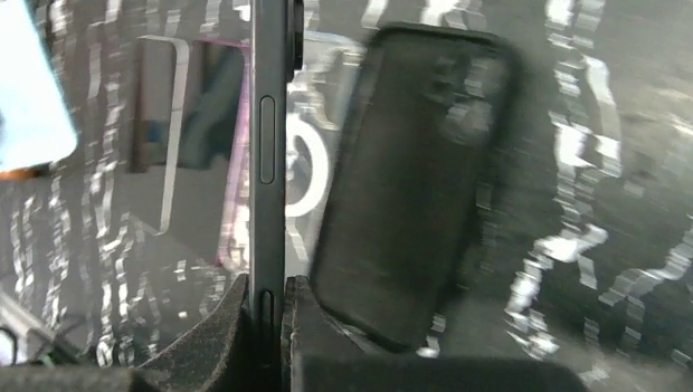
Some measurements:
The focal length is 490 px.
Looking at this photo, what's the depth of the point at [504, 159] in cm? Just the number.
20.8

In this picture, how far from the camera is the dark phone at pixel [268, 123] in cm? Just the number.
9.9

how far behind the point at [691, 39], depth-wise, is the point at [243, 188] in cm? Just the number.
13.7

